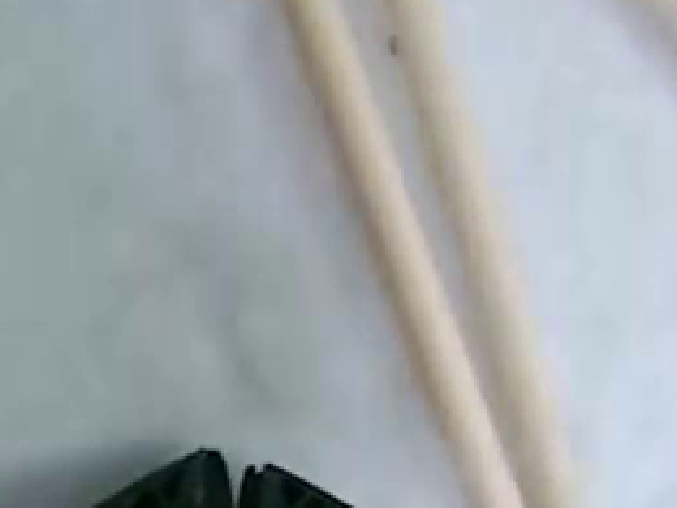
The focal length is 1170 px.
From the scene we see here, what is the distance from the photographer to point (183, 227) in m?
0.133

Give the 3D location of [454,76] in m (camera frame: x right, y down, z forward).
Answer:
(0.014, -0.021, 0.139)

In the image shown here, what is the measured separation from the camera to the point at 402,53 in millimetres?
138

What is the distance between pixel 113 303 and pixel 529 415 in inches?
2.01

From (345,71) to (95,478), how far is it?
54 mm

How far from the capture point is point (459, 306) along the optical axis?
0.459 feet

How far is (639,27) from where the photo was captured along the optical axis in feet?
0.478

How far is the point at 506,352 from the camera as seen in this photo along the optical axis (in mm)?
140

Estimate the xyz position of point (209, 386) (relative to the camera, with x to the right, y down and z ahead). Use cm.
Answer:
(-1.5, 1.5, 13.3)

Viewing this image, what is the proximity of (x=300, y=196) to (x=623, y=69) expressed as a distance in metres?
0.043

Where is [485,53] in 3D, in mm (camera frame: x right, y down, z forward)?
(17, -24, 141)

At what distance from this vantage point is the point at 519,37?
0.466 feet

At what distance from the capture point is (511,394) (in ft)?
0.461

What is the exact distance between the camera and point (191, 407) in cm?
13.3

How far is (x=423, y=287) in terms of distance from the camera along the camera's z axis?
137mm

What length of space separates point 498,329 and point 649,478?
2.7 centimetres

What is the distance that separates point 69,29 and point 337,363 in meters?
0.048
